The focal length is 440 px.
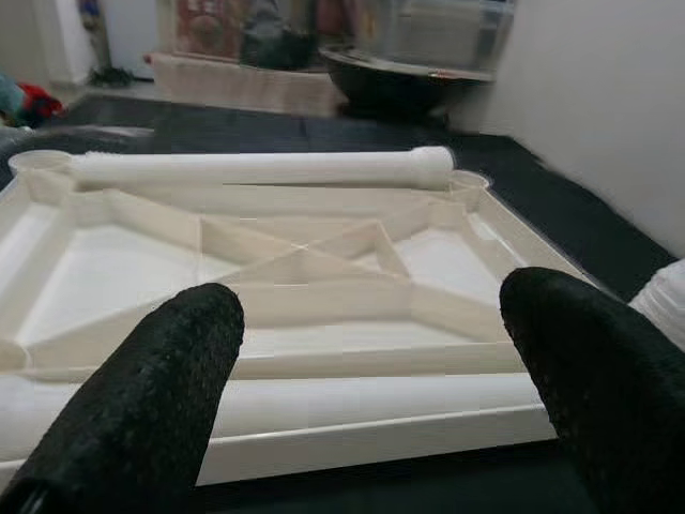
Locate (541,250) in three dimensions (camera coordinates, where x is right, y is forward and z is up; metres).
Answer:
(0.197, 0.431, 0.009)

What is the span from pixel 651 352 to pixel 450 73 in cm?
89.6

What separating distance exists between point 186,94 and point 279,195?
0.825 m

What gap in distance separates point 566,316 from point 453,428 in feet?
0.522

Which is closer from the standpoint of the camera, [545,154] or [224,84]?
[545,154]

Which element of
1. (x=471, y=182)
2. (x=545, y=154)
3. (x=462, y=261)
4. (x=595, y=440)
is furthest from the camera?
(x=545, y=154)

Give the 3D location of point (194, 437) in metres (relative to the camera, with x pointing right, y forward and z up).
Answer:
(-0.025, 0.074, -0.030)

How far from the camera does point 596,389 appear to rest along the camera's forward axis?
0.070 metres

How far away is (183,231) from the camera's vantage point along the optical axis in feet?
1.207

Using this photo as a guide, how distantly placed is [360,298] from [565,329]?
0.792 ft

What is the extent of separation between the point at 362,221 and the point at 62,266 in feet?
0.873

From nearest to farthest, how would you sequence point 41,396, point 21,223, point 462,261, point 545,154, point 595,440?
point 595,440, point 41,396, point 21,223, point 462,261, point 545,154

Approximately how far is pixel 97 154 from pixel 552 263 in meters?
0.436

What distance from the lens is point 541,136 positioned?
2.585 feet

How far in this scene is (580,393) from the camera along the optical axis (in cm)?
7.4

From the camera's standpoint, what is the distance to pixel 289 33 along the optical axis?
42.44 inches

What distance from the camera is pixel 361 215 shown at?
0.452 metres

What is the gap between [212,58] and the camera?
1089mm

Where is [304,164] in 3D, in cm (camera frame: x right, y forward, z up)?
(-3.8, 42.9, 9.3)

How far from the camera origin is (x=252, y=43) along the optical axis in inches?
41.98

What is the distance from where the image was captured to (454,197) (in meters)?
0.499

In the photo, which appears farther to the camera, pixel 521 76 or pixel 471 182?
pixel 521 76

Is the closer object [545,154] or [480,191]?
[480,191]
